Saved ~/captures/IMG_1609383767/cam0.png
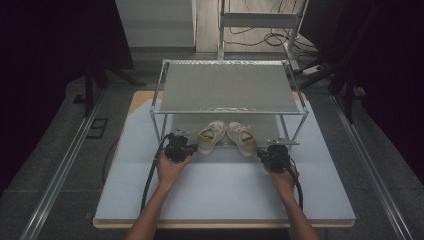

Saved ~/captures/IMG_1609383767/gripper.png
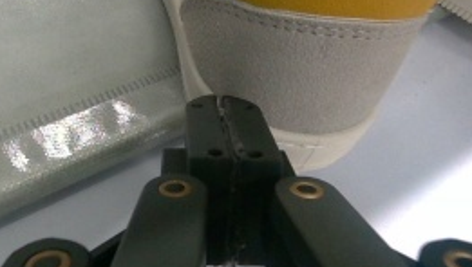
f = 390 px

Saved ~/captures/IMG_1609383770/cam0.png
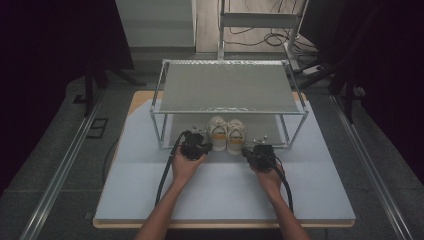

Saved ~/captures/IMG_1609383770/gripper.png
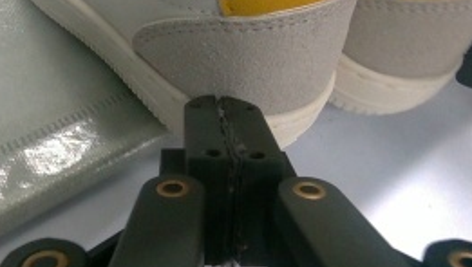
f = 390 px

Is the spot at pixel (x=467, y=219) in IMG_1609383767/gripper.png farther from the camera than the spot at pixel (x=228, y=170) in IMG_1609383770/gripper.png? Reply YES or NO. YES
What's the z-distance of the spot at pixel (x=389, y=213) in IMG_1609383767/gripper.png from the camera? ~151 millimeters
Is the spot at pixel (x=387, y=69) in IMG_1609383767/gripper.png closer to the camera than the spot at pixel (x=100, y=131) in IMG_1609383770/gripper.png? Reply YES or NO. YES
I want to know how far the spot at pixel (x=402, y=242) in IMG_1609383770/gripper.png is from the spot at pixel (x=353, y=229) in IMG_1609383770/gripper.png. ~100 millimeters
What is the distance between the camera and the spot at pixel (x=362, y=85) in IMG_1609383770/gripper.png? ~144 millimeters
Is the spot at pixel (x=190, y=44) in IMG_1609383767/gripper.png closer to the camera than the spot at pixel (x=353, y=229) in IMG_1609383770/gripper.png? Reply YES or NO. NO
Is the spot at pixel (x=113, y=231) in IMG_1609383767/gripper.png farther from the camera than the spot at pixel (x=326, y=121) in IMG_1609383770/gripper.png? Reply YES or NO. NO
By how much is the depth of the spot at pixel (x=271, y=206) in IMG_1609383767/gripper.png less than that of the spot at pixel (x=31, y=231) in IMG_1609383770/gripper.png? 37 millimeters
